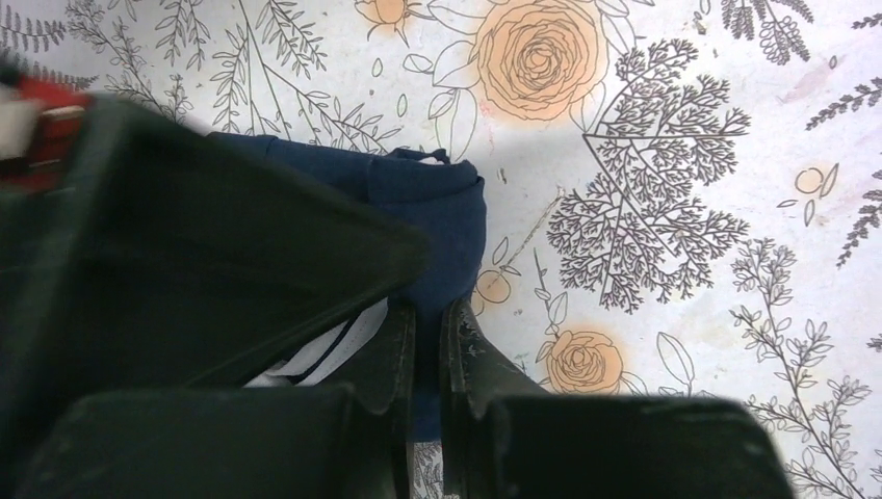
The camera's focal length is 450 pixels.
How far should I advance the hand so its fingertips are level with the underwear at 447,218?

About 1.2cm, forward only.

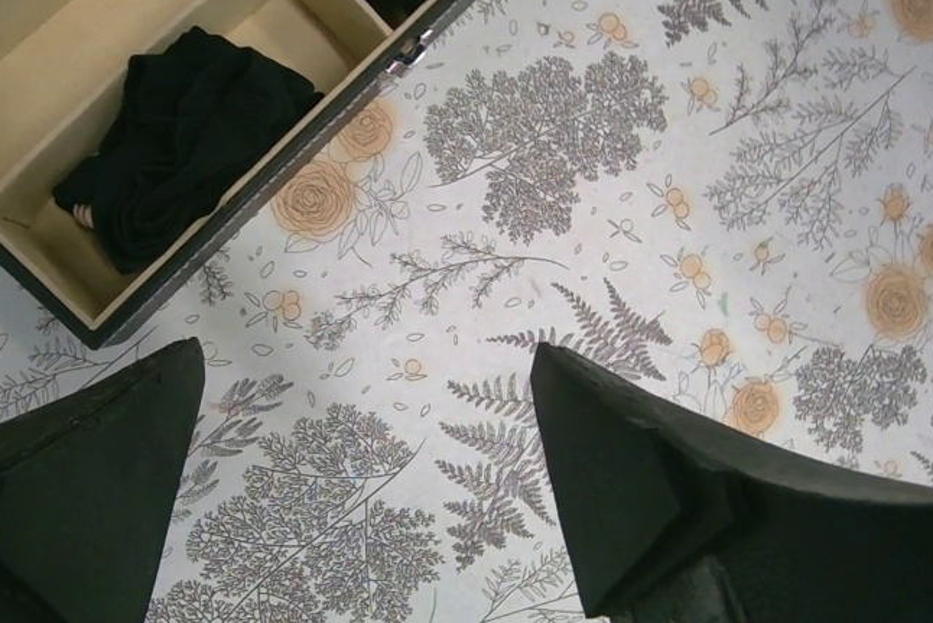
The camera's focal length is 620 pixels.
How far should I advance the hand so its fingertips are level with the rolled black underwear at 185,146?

About 8.9cm, forward only.

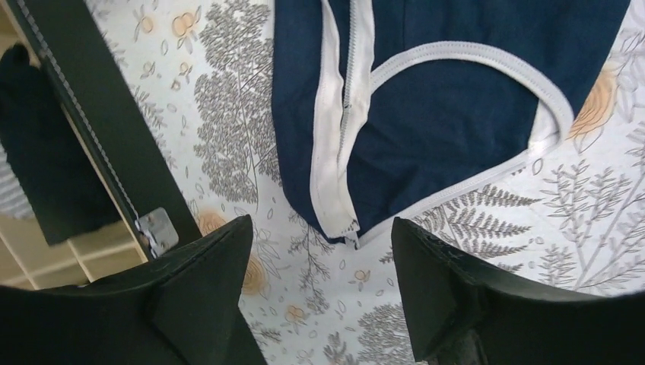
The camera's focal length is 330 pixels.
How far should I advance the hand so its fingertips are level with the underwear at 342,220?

About 2.5cm, forward only.

